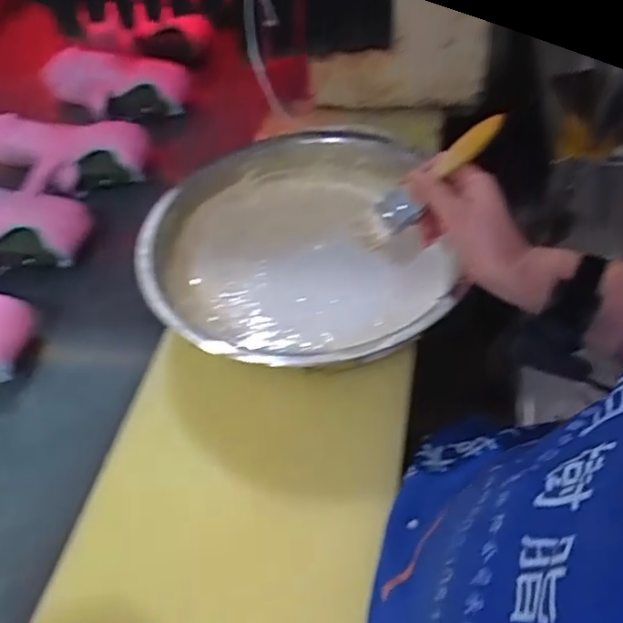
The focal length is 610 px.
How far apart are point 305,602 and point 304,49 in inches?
27.50

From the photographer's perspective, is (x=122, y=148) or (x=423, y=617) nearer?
(x=423, y=617)

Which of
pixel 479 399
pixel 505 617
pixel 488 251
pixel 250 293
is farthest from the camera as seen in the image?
pixel 479 399

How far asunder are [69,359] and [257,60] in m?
0.467

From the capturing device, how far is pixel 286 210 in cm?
73.6

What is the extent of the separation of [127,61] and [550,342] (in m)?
1.049

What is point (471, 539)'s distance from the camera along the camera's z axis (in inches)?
14.08

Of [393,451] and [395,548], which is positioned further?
[393,451]

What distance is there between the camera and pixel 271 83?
883mm

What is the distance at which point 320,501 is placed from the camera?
55.3cm

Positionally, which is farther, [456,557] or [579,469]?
[456,557]

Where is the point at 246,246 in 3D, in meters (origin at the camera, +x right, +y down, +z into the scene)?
(-0.076, -0.076, 0.711)

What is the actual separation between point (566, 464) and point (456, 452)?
0.818ft

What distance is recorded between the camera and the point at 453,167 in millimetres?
524

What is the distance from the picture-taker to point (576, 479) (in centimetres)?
29.6

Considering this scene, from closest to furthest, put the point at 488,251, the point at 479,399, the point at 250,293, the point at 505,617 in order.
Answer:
the point at 505,617 < the point at 488,251 < the point at 250,293 < the point at 479,399

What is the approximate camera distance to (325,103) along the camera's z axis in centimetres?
94.7

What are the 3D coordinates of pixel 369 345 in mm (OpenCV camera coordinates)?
(48, 29, 507)

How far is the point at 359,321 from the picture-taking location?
615 mm

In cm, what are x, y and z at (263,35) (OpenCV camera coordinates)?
(-6.3, -36.5, 80.2)

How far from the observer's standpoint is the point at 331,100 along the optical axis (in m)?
0.941

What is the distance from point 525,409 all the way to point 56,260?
0.773m

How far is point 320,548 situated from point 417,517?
107mm
